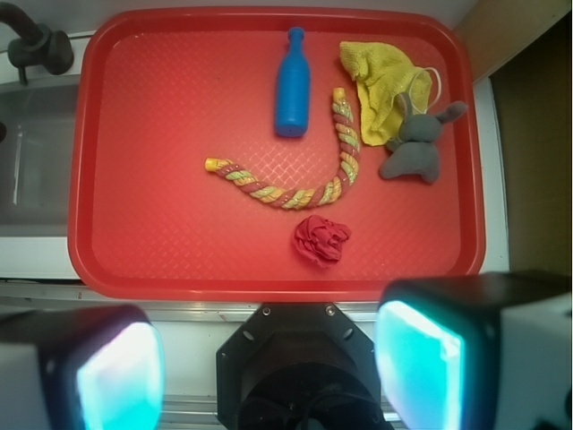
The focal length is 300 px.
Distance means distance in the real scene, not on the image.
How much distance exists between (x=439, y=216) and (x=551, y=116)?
0.496ft

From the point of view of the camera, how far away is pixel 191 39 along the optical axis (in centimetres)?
33.6

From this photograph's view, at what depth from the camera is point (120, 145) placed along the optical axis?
325 mm

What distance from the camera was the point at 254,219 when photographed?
0.32 m

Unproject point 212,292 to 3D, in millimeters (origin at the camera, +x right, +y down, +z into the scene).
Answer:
(-60, 74, 299)

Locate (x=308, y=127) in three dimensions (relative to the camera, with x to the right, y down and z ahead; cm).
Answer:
(4.0, -10.2, 32.8)

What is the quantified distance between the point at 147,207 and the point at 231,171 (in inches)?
3.94

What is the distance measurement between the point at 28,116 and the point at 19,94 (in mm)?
36

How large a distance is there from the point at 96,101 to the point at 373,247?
0.35 metres

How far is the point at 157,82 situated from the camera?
0.33 m

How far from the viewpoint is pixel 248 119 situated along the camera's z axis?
0.33m

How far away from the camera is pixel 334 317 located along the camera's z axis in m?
0.29

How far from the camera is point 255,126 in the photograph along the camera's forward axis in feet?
1.08

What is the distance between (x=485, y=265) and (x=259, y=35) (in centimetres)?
37.5

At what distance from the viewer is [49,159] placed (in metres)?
0.33

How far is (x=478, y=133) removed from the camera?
1.101 ft

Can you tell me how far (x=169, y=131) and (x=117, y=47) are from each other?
129mm

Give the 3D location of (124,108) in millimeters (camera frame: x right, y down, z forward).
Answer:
(-168, -126, 328)
